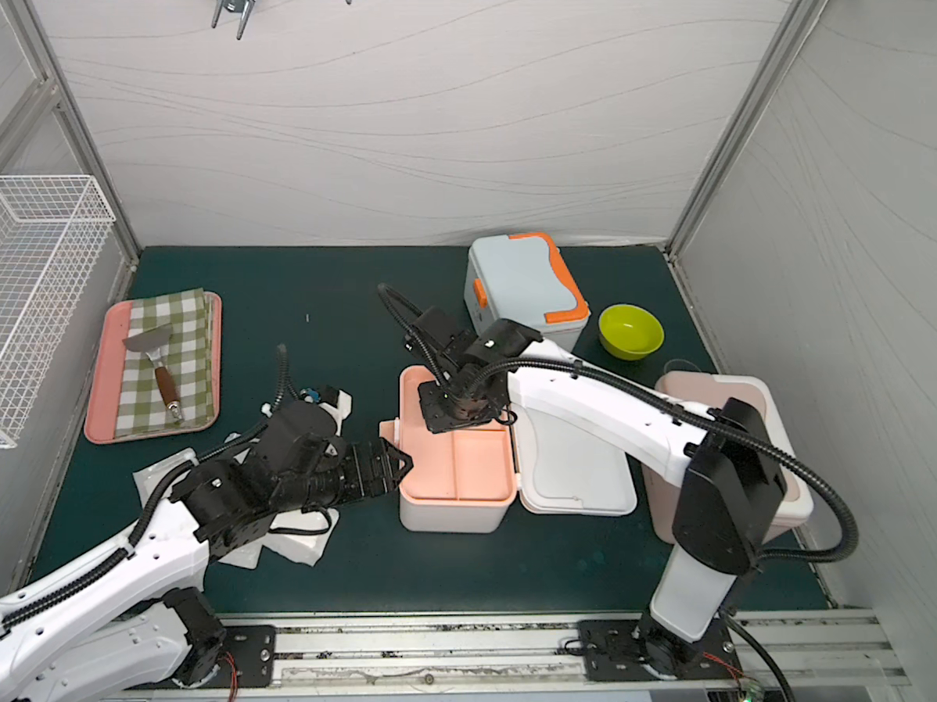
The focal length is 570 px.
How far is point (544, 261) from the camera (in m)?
1.012
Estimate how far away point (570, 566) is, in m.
0.829
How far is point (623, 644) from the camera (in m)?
0.757
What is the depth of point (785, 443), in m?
0.789
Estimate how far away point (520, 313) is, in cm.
93.1
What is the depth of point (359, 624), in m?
0.783
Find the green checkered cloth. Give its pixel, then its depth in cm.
(188, 356), 105.0 cm
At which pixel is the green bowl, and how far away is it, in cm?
(627, 331), 108.6 cm
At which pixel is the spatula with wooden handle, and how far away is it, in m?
(159, 336), 1.082 m
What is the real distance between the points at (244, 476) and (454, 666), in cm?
41.2
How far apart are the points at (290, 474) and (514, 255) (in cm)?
61.2
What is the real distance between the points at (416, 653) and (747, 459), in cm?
51.5
